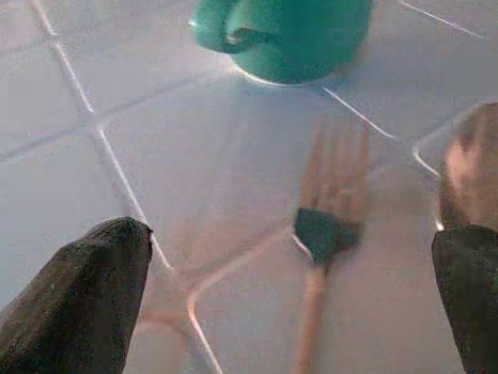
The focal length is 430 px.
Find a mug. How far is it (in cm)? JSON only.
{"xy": [289, 18], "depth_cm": 17.9}
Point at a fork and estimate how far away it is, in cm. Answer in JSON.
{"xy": [327, 229], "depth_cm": 14.3}
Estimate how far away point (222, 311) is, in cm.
12.5
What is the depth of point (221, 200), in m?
0.16
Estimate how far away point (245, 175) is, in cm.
16.7
